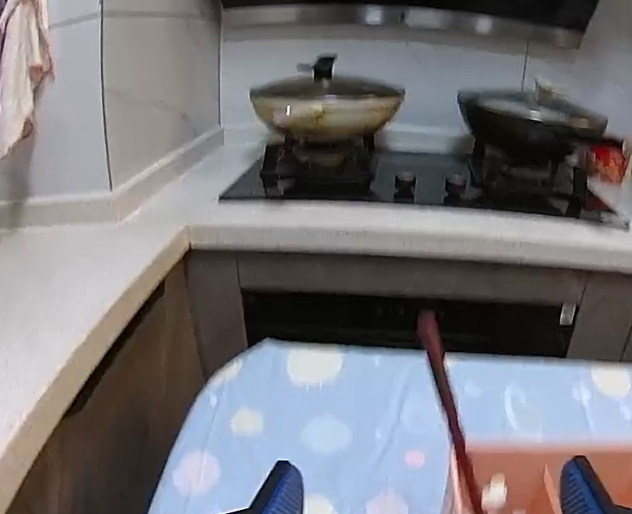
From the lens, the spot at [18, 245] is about 0.784 m away.
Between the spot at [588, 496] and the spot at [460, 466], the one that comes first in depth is the spot at [588, 496].
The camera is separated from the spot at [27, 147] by 0.798 m.
